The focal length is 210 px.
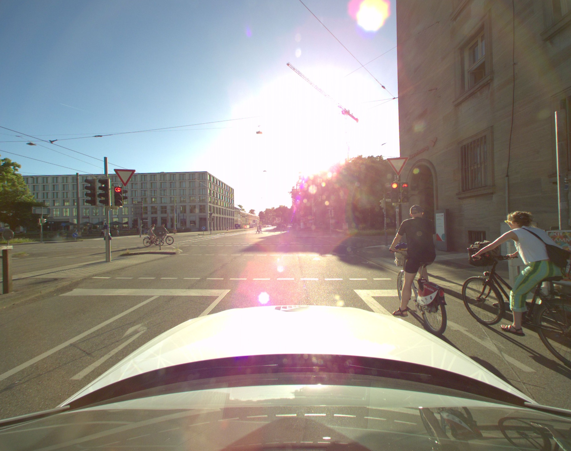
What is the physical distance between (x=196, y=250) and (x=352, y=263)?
31.3 feet

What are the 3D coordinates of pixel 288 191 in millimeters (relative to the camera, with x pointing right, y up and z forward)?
(-151, 7875, 52550)

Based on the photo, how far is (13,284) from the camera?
18.8ft

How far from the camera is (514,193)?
7123 millimetres

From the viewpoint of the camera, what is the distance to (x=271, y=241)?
2056 centimetres

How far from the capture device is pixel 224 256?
10.7 m

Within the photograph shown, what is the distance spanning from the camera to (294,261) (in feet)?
30.5

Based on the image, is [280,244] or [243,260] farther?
[280,244]

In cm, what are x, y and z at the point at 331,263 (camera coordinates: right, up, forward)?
(176, -160, 888)

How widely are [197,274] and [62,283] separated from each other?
329cm

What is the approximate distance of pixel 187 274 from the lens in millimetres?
6900

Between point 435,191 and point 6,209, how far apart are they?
5968 centimetres

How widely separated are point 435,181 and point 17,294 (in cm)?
1522

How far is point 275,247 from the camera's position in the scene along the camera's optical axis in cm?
1507

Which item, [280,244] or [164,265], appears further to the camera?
[280,244]

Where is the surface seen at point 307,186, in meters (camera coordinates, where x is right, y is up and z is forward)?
(4.07, 8.58, 49.35)

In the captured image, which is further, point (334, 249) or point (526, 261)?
point (334, 249)

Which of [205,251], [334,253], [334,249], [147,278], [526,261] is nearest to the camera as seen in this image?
[526,261]

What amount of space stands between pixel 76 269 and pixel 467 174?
613 inches

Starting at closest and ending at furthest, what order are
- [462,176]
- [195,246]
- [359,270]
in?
[359,270] < [462,176] < [195,246]

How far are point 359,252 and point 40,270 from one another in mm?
14026

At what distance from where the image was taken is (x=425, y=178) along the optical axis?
1369cm

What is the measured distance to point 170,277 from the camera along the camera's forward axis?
21.5 ft
